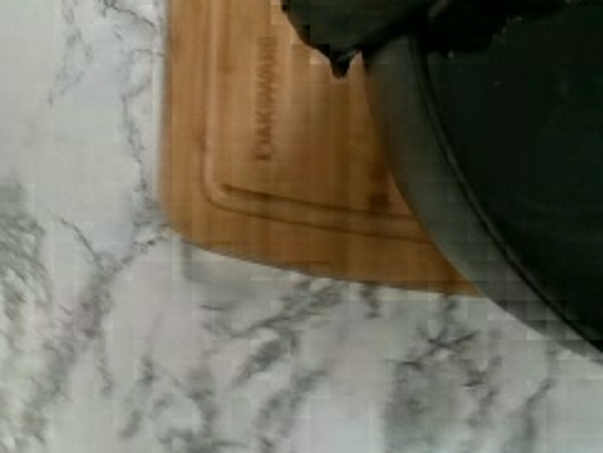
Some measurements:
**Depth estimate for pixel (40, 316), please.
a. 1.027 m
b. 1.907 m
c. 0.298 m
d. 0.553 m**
c. 0.298 m

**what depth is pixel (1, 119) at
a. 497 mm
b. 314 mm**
b. 314 mm

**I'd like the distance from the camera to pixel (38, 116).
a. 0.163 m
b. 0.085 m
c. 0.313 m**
c. 0.313 m

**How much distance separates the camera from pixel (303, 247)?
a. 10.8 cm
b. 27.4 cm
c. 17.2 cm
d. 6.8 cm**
b. 27.4 cm

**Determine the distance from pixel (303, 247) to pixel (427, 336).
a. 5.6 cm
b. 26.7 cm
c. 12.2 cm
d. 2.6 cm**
a. 5.6 cm

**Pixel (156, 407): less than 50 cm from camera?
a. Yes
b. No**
a. Yes

